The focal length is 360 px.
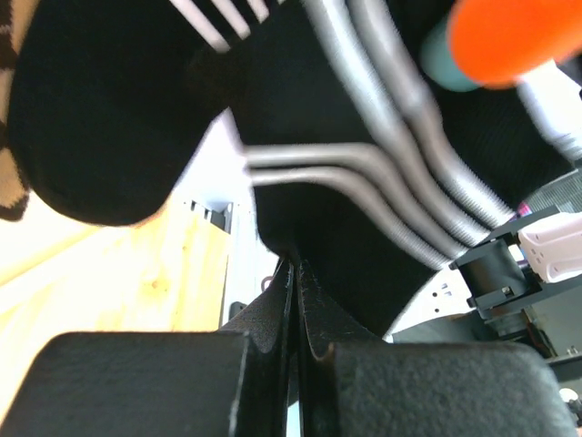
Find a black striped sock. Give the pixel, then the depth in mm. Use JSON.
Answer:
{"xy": [364, 255], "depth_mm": 132}

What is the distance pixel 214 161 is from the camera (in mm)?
627

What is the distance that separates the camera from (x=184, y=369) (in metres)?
0.031

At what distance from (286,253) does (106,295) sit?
1.220ft

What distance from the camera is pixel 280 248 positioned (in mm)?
140

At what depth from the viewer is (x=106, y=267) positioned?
44.1 cm

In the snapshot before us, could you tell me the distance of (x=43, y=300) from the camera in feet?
1.209

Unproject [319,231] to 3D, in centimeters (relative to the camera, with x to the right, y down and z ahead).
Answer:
(0.8, 0.4, 13.5)

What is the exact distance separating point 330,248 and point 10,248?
383mm

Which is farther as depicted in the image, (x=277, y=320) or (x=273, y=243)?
(x=273, y=243)

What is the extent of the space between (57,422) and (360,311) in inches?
4.61

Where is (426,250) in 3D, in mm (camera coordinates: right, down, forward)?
(46, 11, 127)

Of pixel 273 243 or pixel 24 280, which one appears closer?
pixel 273 243

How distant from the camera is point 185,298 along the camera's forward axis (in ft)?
1.691

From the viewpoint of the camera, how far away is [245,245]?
0.678 meters

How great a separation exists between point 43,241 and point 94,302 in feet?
0.287

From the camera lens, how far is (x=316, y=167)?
0.392 ft

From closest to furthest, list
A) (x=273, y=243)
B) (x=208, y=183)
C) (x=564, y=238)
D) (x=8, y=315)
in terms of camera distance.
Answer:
(x=273, y=243) < (x=564, y=238) < (x=8, y=315) < (x=208, y=183)
